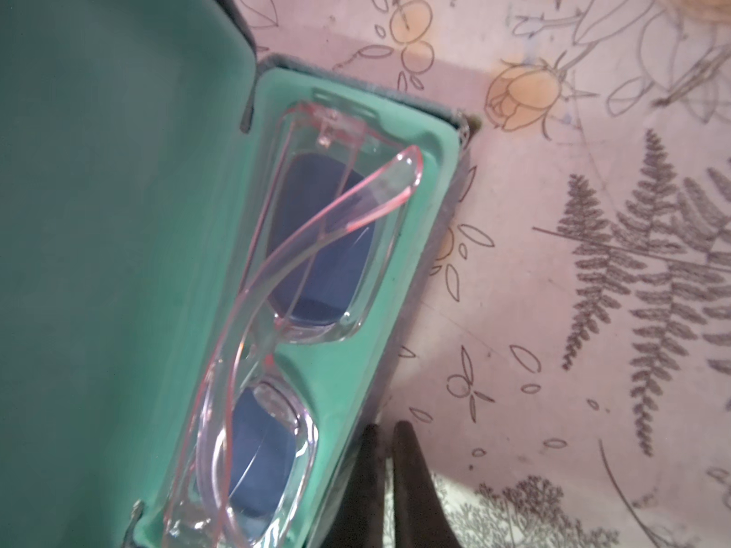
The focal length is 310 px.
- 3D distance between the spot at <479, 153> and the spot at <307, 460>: 0.106 meters
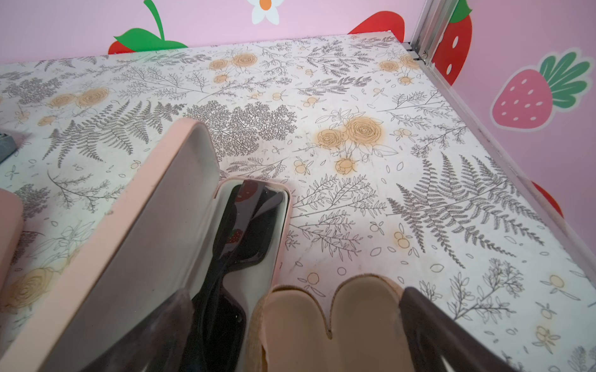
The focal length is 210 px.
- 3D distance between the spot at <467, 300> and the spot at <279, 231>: 0.145 meters
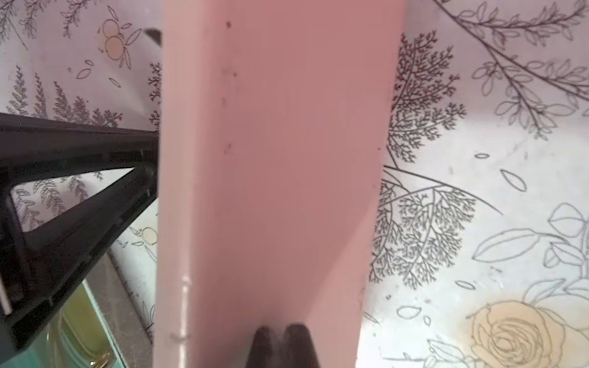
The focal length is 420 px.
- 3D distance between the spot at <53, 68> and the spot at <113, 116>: 0.040 meters
